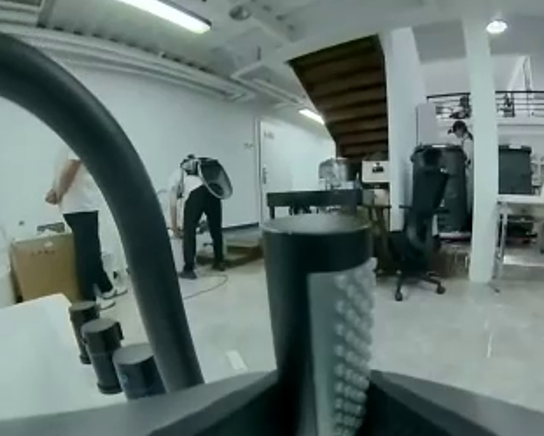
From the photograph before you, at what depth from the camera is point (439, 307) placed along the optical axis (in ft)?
5.144

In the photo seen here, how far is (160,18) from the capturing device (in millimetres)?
2705

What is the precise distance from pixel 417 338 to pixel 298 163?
4826 mm

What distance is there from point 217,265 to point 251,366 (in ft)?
7.172

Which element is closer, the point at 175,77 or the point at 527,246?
the point at 527,246

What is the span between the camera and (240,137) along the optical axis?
4.750 meters

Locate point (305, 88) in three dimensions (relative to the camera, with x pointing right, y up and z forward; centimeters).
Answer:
(46.1, 201.5, 392.3)

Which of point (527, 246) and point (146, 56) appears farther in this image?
point (146, 56)

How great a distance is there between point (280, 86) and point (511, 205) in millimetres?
3960

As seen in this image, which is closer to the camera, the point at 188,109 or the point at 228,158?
the point at 188,109

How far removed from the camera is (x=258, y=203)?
5127 millimetres

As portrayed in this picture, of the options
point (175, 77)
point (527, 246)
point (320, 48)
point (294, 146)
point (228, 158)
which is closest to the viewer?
point (527, 246)

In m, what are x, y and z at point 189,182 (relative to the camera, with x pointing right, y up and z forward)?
(-0.935, 0.400, 3.037)

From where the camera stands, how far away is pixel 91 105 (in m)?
0.114

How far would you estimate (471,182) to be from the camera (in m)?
2.409

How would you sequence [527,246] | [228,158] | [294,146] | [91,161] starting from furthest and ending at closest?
[294,146], [228,158], [527,246], [91,161]

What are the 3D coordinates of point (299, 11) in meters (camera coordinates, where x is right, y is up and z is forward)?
(0.226, 2.381, 2.675)

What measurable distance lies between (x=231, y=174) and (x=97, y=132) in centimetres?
462.7

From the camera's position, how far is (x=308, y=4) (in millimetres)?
2540

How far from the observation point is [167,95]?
371.5 centimetres

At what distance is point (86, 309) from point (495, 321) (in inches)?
77.50

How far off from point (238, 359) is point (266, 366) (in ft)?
0.563

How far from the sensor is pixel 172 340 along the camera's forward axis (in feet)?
0.441
